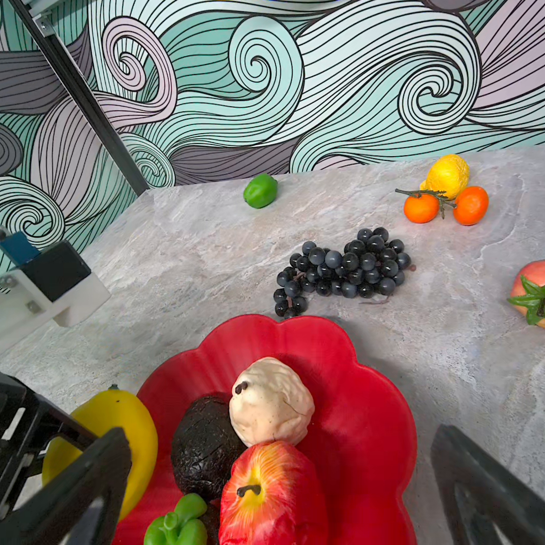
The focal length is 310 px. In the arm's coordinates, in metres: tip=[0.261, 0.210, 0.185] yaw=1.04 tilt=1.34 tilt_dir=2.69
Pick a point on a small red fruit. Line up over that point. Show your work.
Small red fruit: at (274, 512)
Where the gripper would land: below the image
Offset right in the image: about -0.036 m
Offset up in the image: about 0.012 m
Image right, in the arm's axes = (cos(yaw), sin(yaw)) = (cos(1.04), sin(1.04)) = (0.506, 0.862)
Image up, in the arm's axes = (-sin(yaw), cos(yaw)) = (-0.862, 0.506)
Move = offset right * image right + offset up * image up = -0.036 * (0.506, 0.862) + 0.012 * (-0.862, 0.506) = (-0.029, -0.025) m
Goal = tip + move = (0.261, 0.210) + (-0.029, -0.025) = (0.232, 0.185) m
Length of the move = sqrt((-0.029)^2 + (-0.025)^2) = 0.038 m
Already lined up (within 0.02 m)? 0.038 >= 0.02, so no
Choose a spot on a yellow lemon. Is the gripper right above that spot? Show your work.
Yellow lemon: at (450, 171)
Where the gripper would land: below the image
Offset right in the image: about 0.194 m
Offset up in the image: about 0.347 m
Image right, in the arm's axes = (cos(yaw), sin(yaw)) = (cos(1.04), sin(1.04)) = (0.506, 0.862)
Image up, in the arm's axes = (-sin(yaw), cos(yaw)) = (-0.862, 0.506)
Move = offset right * image right + offset up * image up = 0.194 * (0.506, 0.862) + 0.347 * (-0.862, 0.506) = (-0.201, 0.343) m
Goal = tip + move = (0.261, 0.210) + (-0.201, 0.343) = (0.060, 0.553) m
Length of the move = sqrt((-0.201)^2 + 0.343^2) = 0.398 m
Lined up (within 0.02 m)? 0.398 >= 0.02, so no
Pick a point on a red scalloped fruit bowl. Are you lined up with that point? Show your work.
Red scalloped fruit bowl: at (359, 441)
Where the gripper would land: below the image
Offset right in the image: about 0.018 m
Offset up in the image: about 0.063 m
Image right, in the arm's axes = (cos(yaw), sin(yaw)) = (cos(1.04), sin(1.04)) = (0.506, 0.862)
Image up, in the arm's axes = (-sin(yaw), cos(yaw)) = (-0.862, 0.506)
Move = offset right * image right + offset up * image up = 0.018 * (0.506, 0.862) + 0.063 * (-0.862, 0.506) = (-0.045, 0.047) m
Goal = tip + move = (0.261, 0.210) + (-0.045, 0.047) = (0.216, 0.257) m
Length of the move = sqrt((-0.045)^2 + 0.047^2) = 0.065 m
Lined up (within 0.02 m)? 0.065 >= 0.02, so no
